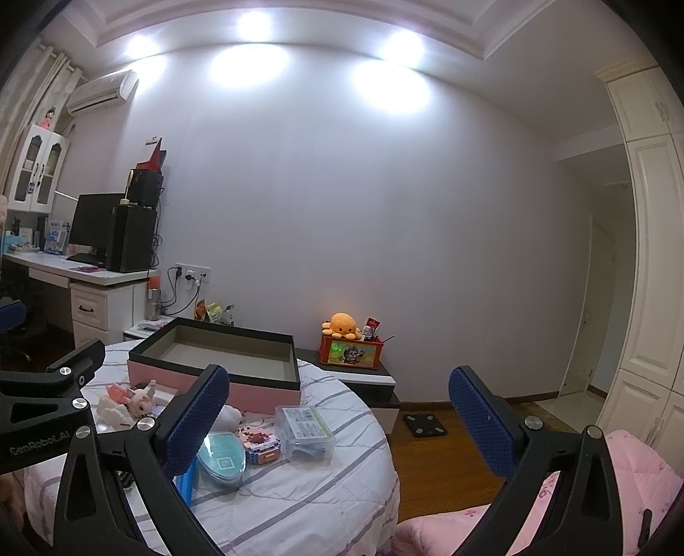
Do you see a red box anywhere? Write 1 for yes and 0 for no.
Answer:
1
Distance of the spot at <317, 181> from camera < 0.82 m? Write 1 for yes and 0 for no.
Answer:
0
How far back from the lens is the black scale?
Answer:
1.51 m
What's the as-the-crow-flies distance from the spot at <530, 301> to the spot at <514, 349>?
Answer:
0.43 m
